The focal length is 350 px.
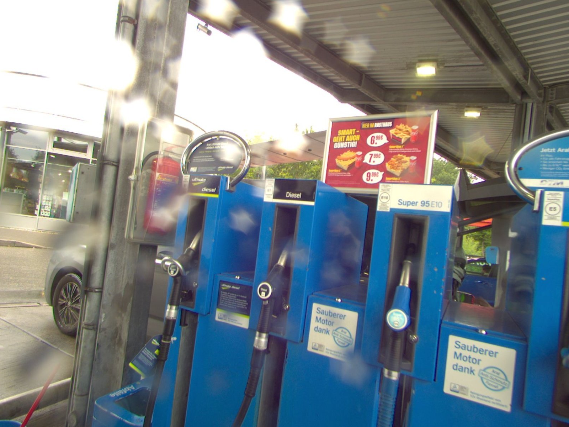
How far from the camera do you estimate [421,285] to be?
2220 millimetres

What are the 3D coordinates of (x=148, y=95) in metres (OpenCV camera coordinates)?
(-0.78, -0.65, 1.99)

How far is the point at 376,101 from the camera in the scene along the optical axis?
144 centimetres

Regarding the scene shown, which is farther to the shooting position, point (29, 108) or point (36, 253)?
point (29, 108)

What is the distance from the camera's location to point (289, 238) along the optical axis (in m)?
1.86

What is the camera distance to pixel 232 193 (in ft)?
4.49

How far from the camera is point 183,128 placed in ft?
6.26

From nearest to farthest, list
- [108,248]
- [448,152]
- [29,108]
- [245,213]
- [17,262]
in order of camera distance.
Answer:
[448,152]
[245,213]
[108,248]
[17,262]
[29,108]

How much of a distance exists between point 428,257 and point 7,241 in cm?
1081

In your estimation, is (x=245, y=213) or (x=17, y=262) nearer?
(x=245, y=213)

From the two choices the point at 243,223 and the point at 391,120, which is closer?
the point at 391,120

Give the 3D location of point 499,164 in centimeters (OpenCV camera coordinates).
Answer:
(848, -185, 1438)

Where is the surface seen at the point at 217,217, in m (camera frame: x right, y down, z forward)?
(-0.28, 0.02, 1.45)

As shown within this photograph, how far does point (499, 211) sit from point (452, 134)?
1.08 metres

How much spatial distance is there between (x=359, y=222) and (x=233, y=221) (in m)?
0.56

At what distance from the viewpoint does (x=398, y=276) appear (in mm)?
2299

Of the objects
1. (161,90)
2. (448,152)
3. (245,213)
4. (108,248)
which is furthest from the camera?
(108,248)

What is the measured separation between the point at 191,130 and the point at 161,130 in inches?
6.4

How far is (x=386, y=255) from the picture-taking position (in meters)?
2.08

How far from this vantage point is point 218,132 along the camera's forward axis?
145 centimetres

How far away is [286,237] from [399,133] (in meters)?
0.80

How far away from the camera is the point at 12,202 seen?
12958 mm

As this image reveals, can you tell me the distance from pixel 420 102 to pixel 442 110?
4.2 inches
